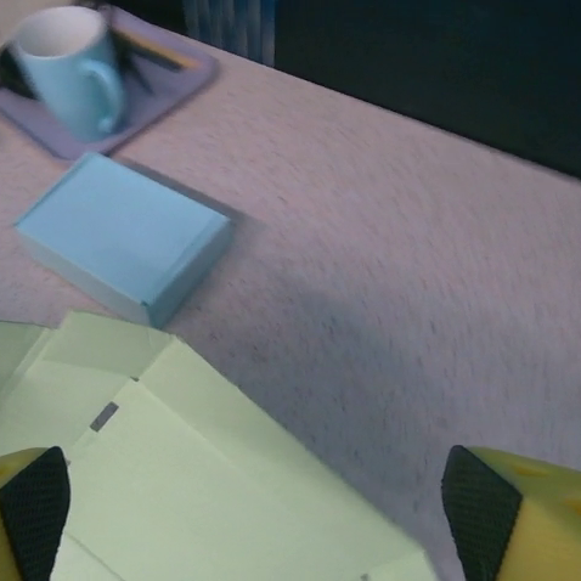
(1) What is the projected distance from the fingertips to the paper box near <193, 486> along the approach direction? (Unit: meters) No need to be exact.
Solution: 0.10 m more.
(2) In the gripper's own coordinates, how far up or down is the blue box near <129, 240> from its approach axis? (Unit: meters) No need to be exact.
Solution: The TCP, moving up or down in gripper coordinates to center on the blue box near <129, 240>, needs to go 0.06 m down.
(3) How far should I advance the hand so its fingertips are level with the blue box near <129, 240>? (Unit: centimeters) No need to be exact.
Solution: 29 cm forward.
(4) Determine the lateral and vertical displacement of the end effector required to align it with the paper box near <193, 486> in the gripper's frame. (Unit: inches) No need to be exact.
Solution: The gripper should go 1 in to the left and 4 in down.
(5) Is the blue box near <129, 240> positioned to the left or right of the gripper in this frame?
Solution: From what I can see, left.
